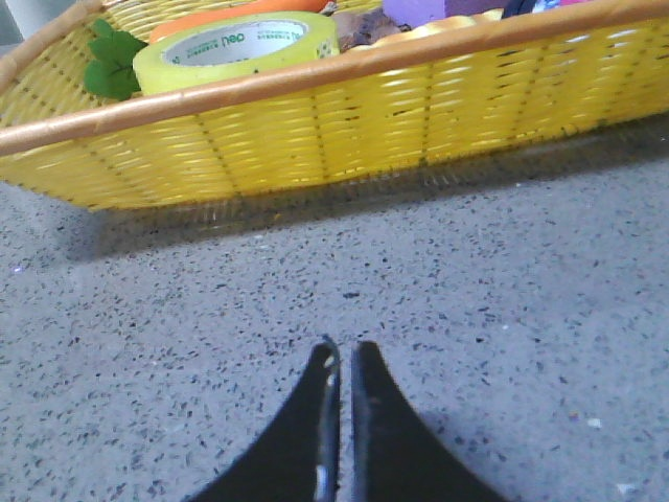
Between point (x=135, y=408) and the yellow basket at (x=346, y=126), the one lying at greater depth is the yellow basket at (x=346, y=126).
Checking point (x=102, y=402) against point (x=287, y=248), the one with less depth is point (x=102, y=402).
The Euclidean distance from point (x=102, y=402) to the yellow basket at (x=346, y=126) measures 13 centimeters.
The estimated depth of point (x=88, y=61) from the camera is 36 centimeters.
